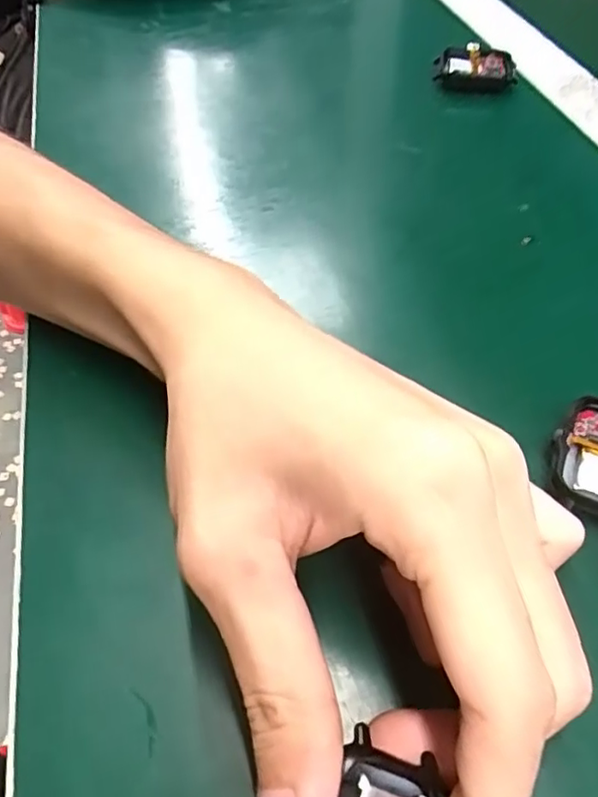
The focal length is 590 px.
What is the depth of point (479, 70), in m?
0.350
